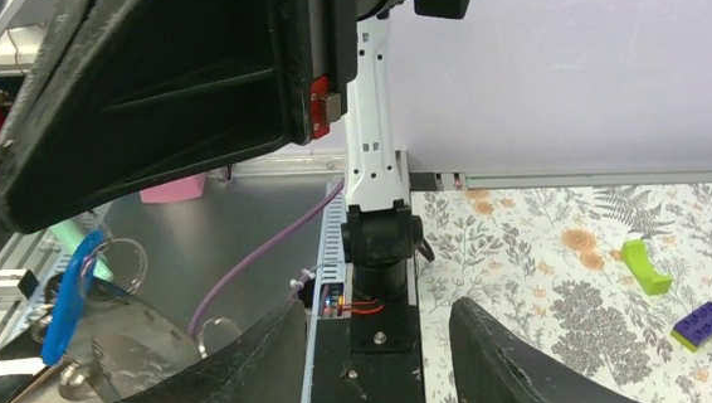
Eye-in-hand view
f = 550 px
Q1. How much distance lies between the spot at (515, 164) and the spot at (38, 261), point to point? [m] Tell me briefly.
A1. They're about 0.749 m apart.

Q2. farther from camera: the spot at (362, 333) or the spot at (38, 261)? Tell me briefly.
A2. The spot at (38, 261).

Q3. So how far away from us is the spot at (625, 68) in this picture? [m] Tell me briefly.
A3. Roughly 0.810 m.

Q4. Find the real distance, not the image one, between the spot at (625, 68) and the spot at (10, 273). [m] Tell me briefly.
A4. Looks like 0.911 m.

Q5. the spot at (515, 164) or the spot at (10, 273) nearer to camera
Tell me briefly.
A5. I'd say the spot at (10, 273).

